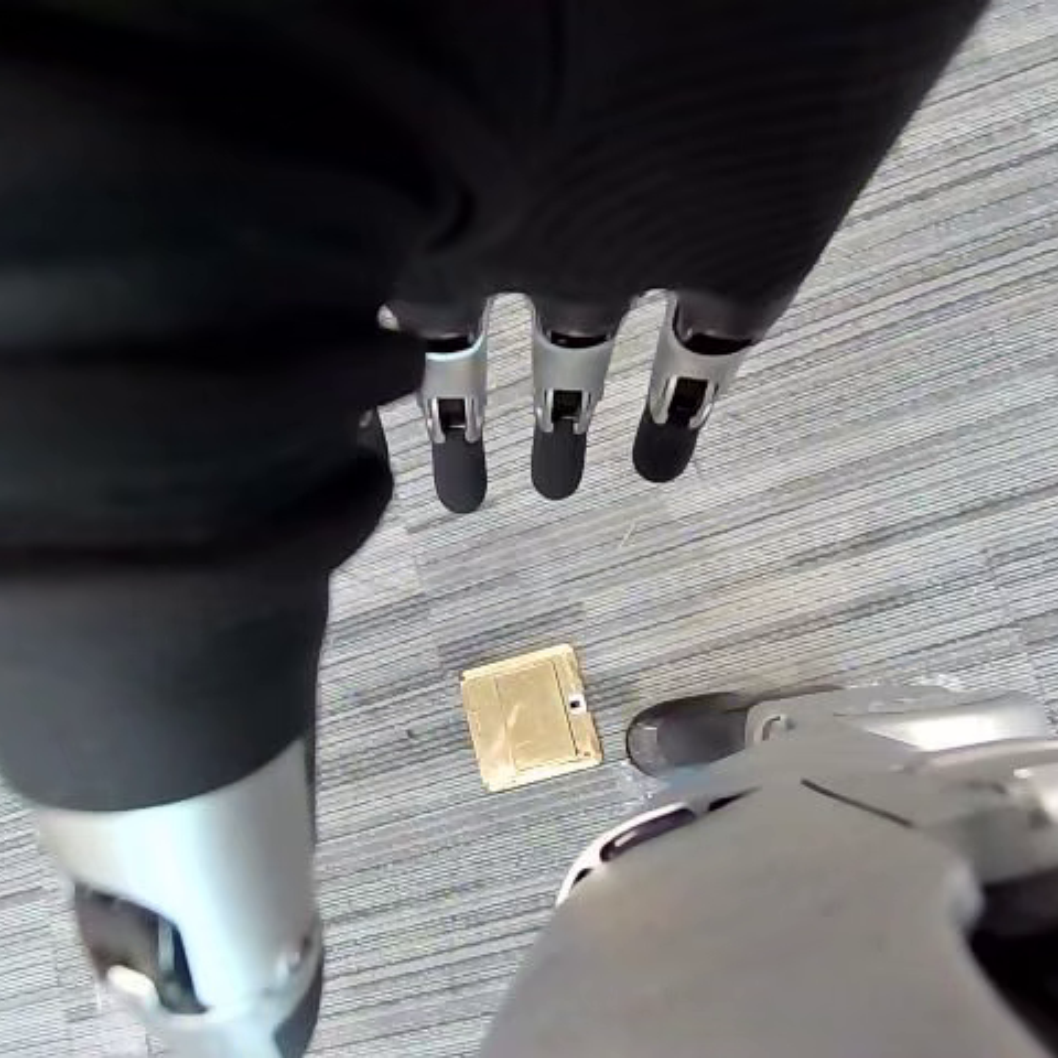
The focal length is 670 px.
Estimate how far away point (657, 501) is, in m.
0.609
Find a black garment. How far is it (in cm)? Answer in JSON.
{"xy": [137, 221], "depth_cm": 3.6}
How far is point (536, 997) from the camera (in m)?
0.123
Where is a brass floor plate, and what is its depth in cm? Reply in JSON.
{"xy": [523, 704], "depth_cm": 61.6}
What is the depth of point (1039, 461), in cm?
54.5
